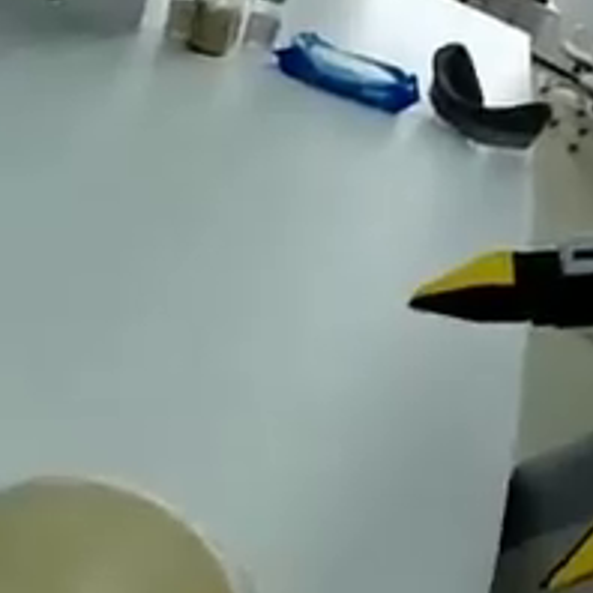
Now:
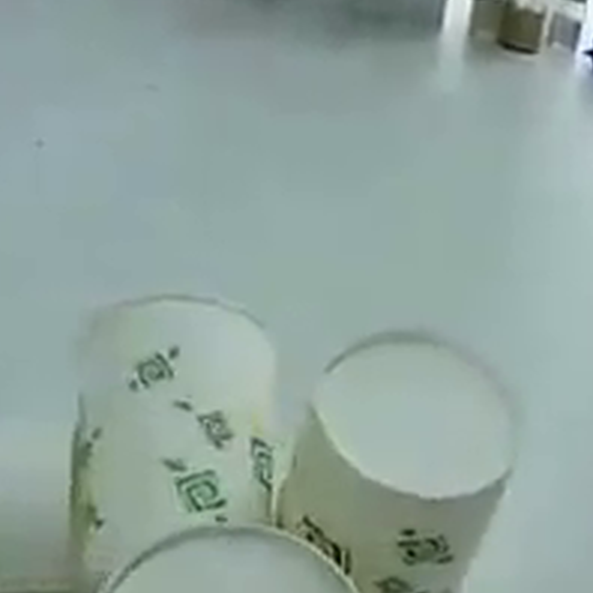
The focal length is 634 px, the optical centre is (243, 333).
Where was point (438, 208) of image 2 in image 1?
[35, 223]
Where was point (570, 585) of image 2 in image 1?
hidden
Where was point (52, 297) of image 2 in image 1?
out of view
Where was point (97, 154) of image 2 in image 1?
out of view
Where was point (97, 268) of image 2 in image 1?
out of view
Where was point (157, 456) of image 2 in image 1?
out of view
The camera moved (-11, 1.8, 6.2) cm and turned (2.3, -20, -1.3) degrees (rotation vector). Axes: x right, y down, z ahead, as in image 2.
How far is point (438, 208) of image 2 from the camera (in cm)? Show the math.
Match in image 1: (35, 223)
Lens distortion: too large to triangulate
Depth by eye: about 36.8 cm
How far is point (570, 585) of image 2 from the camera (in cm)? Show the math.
Match in image 1: hidden, so can't triangulate
Depth by eye: about 19.6 cm
